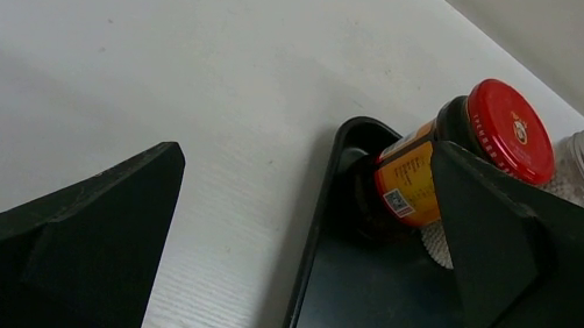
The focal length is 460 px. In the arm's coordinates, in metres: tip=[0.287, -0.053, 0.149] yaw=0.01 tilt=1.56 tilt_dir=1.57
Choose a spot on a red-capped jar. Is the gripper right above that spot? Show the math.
Red-capped jar: pixel (492, 121)
Where the gripper would land: (156, 265)
Error right in the picture ≈ 0.118 m
Error up in the picture ≈ 0.061 m
Picture right, in the arm's axes = (cos(yaw), sin(yaw)) = (cos(0.01), sin(0.01)) = (1.000, 0.010)
Picture up, in the arm's axes = (-sin(yaw), cos(yaw)) = (-0.010, 1.000)
Move = error right * picture right + error up * picture up = 0.118 * (1.000, 0.010) + 0.061 * (-0.010, 1.000) = (0.117, 0.062) m
Goal = tip + move = (0.287, -0.053) + (0.117, 0.062) = (0.404, 0.009) m
Length of the move = sqrt(0.117^2 + 0.062^2) = 0.132 m
Lined up (within 0.02 m)? 0.132 >= 0.02, so no
